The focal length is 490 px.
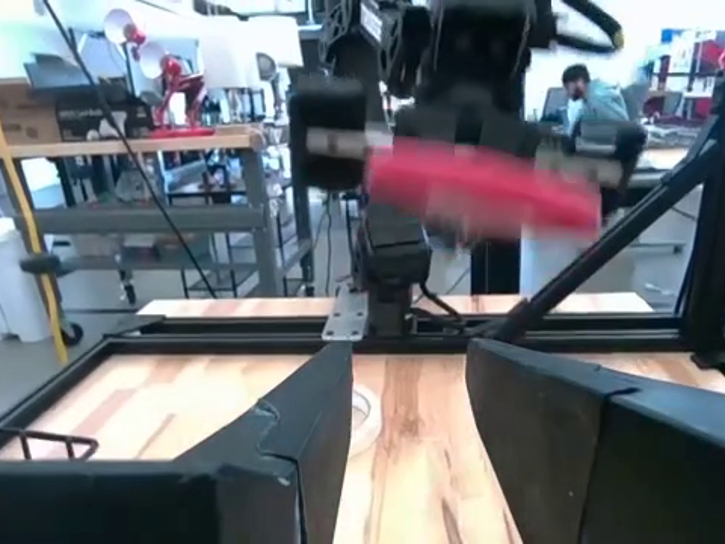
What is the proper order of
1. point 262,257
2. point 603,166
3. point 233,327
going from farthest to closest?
point 262,257, point 233,327, point 603,166

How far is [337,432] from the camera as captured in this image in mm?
80

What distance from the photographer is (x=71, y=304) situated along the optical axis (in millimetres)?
3124

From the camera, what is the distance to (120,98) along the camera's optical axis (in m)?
2.12

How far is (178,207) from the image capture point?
88.35 inches

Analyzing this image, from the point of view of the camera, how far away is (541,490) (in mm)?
78

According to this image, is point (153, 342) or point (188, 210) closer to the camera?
point (153, 342)

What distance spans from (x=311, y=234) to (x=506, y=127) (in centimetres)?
252.4

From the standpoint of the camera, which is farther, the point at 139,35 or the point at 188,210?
the point at 188,210

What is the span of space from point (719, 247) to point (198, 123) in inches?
79.53

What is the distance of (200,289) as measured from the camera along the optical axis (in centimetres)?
300.8

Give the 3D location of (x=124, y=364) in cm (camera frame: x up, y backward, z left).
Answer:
(-11.8, -62.2, 30.1)

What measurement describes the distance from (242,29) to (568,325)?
69.92 inches

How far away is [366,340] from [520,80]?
395mm

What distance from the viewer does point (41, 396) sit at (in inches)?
21.09

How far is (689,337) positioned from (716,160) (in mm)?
203

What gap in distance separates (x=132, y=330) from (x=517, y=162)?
603 millimetres

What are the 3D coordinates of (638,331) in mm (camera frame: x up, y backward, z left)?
(-73, -588, -338)

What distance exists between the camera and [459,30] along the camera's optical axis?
0.24 metres

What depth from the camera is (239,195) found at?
255.4 centimetres

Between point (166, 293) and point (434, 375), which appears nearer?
point (434, 375)

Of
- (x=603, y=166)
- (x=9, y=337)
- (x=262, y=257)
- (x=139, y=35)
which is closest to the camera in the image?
(x=603, y=166)

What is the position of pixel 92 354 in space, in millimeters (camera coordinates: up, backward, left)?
(-104, -623, 341)
